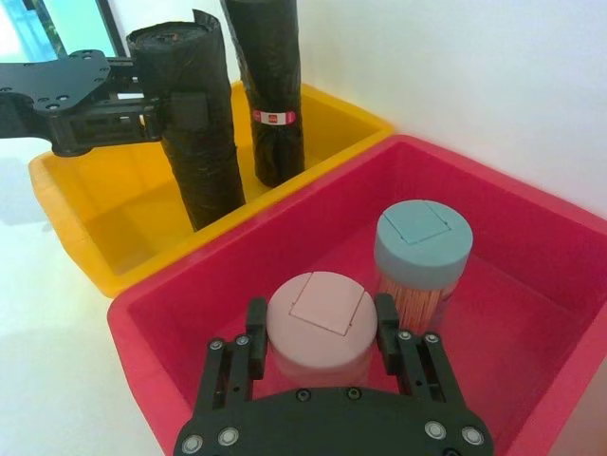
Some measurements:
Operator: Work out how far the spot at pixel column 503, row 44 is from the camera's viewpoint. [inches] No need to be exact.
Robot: Approximately 8 in
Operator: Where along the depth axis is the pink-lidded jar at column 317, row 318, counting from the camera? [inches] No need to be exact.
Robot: Approximately 6 in
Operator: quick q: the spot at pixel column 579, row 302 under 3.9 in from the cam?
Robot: No
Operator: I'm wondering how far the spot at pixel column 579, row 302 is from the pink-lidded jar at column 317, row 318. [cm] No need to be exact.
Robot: Approximately 18 cm
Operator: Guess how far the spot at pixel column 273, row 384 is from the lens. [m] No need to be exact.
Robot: Approximately 0.21 m
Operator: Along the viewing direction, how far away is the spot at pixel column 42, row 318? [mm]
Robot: Approximately 265 mm
